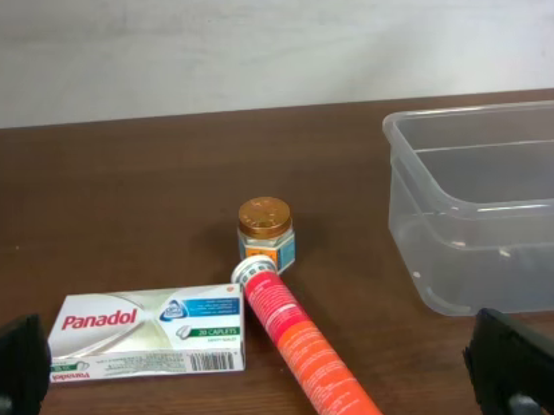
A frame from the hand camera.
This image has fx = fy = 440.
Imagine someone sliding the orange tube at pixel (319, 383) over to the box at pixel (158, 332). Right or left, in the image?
left
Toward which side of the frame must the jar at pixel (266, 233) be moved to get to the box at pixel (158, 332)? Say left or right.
left
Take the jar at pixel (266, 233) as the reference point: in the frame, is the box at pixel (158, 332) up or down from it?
down
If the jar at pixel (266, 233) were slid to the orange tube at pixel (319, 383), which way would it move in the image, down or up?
down
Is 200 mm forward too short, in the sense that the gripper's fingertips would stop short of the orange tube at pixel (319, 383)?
no
